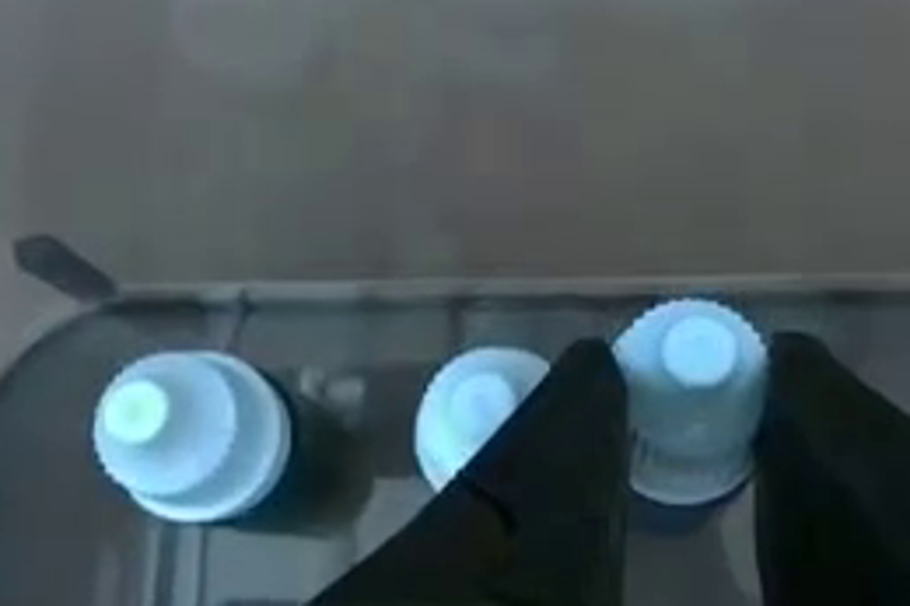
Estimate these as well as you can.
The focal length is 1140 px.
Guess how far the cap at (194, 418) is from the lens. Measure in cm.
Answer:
11.7
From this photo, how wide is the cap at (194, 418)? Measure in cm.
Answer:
1.9
